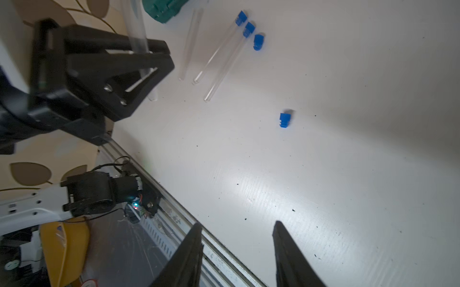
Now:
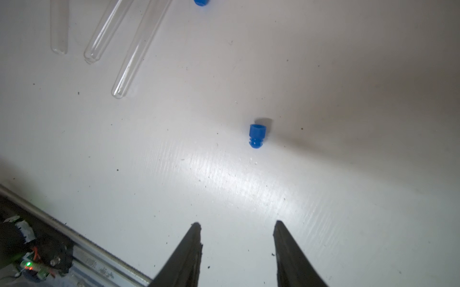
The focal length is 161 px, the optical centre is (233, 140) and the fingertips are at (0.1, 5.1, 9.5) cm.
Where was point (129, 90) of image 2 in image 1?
[212, 98]
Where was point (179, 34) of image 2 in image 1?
[245, 65]
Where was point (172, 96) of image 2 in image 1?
[236, 99]
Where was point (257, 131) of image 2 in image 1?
[283, 115]
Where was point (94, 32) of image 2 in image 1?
[199, 68]
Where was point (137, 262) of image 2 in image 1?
[197, 213]
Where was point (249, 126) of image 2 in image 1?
[280, 114]
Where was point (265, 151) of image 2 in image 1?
[289, 129]
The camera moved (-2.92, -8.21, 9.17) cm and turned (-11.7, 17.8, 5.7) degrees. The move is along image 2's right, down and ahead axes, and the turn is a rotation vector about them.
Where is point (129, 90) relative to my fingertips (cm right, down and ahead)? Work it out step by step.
Match in image 1: (212, 98)
Lens distortion: small, but non-square pixels can throw off triangulation
Depth by eye: about 19.6 cm
Right of the camera: about -12.7 cm
Down from the camera: about -5.7 cm
From the fingertips = (right, down, depth) - fingertips = (-12.7, -5.7, 19.6) - (0.1, 5.1, 9.5) = (-12.8, -10.8, 10.1) cm
Between the fingers? no
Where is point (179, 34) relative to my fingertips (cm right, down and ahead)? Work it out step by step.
Match in image 1: (245, 65)
Lens distortion: small, but non-square pixels can throw off triangulation
Depth by eye: about 17.2 cm
Right of the camera: about -5.8 cm
Down from the camera: about -10.6 cm
From the fingertips = (right, down, depth) - fingertips = (-5.8, -10.6, 17.2) - (0.1, 5.1, 9.5) = (-5.9, -15.7, 7.7) cm
Between the fingers? no
